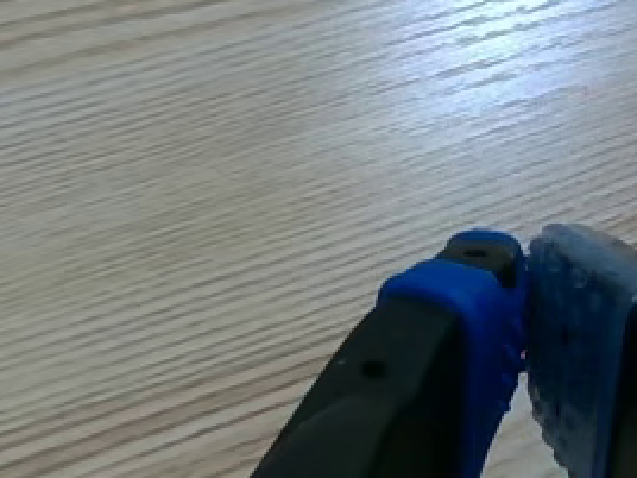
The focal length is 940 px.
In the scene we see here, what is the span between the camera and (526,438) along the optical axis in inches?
6.74

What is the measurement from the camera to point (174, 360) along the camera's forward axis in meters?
0.175

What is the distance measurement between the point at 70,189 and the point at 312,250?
4.7 centimetres

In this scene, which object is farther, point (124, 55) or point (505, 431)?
point (124, 55)

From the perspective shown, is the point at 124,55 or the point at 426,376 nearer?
the point at 426,376

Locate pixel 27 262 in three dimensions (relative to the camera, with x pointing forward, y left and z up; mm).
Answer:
(180, 52, -4)

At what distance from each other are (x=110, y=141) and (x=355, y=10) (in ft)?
0.184

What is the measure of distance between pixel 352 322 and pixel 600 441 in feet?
0.251

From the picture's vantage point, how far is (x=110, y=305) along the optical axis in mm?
178

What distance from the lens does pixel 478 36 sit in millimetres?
194

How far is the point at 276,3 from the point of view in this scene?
0.641ft

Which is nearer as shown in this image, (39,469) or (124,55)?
(39,469)

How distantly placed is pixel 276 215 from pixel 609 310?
0.092 metres

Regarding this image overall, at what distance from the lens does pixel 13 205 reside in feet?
0.600

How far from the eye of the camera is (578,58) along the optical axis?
0.633 ft

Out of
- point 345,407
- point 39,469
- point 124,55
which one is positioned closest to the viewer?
point 345,407

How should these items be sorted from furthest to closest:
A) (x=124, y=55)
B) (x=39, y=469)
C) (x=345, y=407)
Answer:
(x=124, y=55)
(x=39, y=469)
(x=345, y=407)

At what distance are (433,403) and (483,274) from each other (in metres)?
0.021

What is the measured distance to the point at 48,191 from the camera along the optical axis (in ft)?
0.603

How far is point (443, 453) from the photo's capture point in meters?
0.101

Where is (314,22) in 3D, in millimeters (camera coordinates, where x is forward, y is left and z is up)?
(194, 0, 45)

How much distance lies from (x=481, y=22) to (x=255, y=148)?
55 millimetres

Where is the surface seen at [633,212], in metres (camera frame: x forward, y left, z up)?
(0.184, -0.064, 0.005)
